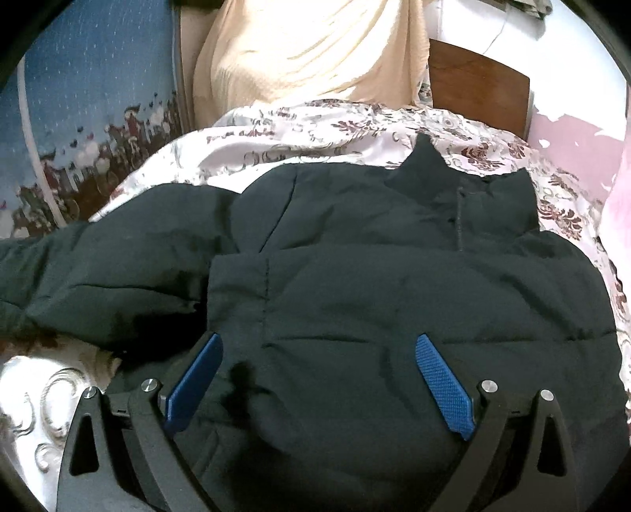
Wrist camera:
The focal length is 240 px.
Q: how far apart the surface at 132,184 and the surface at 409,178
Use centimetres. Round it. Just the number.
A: 44
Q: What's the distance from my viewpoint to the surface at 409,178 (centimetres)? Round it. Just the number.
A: 27
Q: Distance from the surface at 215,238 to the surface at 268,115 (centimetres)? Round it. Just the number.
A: 44
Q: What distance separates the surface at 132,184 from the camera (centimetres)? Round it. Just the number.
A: 31
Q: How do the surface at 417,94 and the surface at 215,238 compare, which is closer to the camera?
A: surface at 215,238
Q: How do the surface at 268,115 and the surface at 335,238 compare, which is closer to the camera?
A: surface at 335,238
